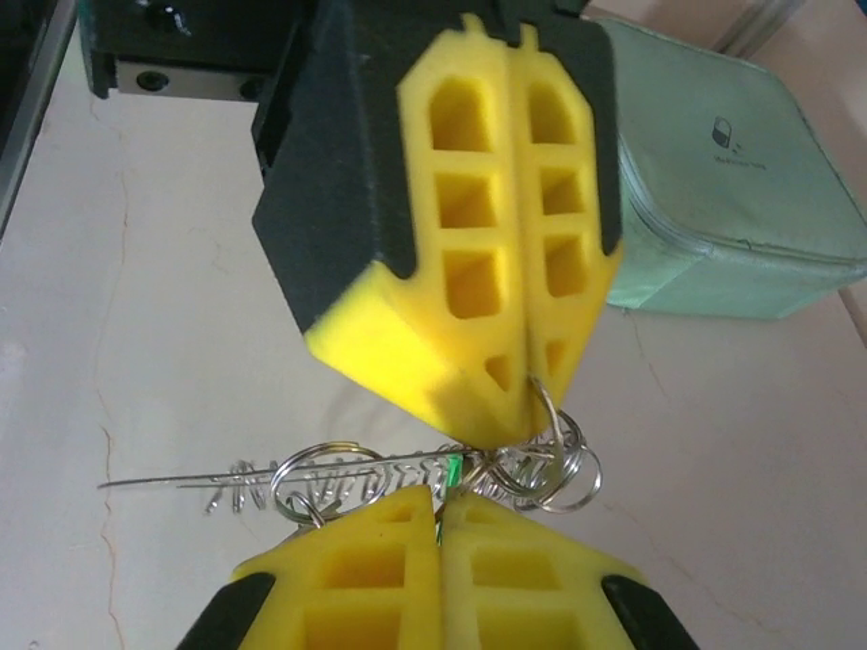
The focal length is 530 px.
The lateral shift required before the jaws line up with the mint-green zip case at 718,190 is 20.4 cm right.
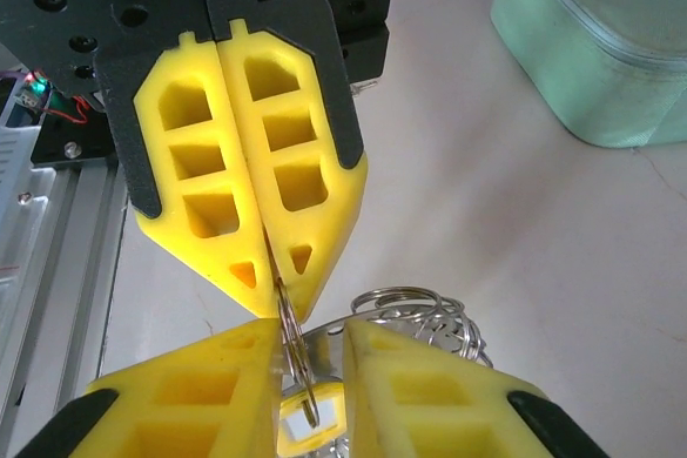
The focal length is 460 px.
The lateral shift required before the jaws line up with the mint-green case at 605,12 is 21.5 cm right.
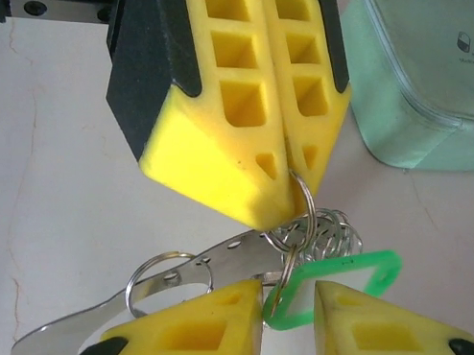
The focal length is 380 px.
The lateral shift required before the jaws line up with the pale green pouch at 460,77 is 17.6 cm right.
